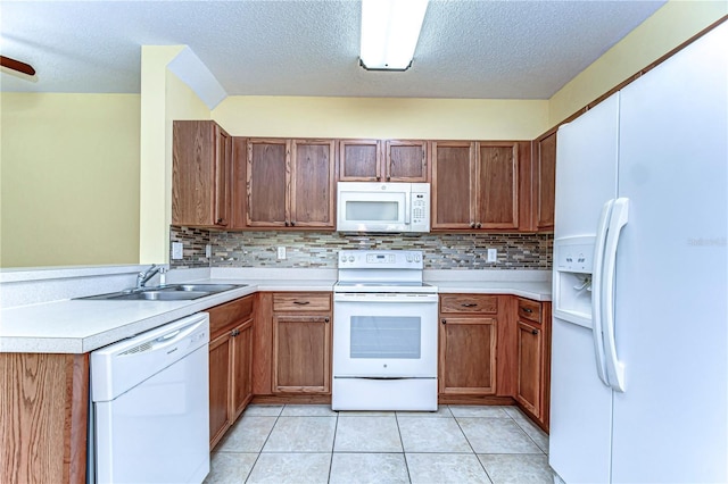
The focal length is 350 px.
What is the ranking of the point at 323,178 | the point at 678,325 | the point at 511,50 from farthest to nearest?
the point at 323,178 > the point at 511,50 > the point at 678,325

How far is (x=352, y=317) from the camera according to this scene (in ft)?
8.07

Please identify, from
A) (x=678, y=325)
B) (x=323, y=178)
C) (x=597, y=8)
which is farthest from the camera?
(x=323, y=178)

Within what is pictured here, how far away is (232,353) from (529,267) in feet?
8.04

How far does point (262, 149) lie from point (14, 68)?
168 centimetres

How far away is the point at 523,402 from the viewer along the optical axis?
2355mm

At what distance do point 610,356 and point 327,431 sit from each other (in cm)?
165

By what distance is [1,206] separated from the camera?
297cm

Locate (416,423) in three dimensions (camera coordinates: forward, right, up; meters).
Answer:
(2.28, 0.34, -1.17)

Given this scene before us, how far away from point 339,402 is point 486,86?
8.71ft

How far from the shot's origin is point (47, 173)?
9.77 feet

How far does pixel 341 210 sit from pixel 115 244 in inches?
77.6

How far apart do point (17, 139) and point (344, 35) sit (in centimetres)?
294

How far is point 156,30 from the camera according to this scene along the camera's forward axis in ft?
7.16

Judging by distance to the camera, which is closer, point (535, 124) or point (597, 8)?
point (597, 8)

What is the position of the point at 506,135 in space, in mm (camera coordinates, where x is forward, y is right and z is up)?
(3061, 1240, 924)

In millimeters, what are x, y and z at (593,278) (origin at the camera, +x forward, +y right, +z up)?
(1211, 788, -127)

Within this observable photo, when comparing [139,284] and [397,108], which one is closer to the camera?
[139,284]

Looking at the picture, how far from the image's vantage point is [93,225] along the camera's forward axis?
9.78 ft

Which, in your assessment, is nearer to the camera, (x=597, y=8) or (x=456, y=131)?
(x=597, y=8)

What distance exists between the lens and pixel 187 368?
53.8 inches

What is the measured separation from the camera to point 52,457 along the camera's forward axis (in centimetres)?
92

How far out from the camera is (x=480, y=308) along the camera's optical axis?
8.30ft
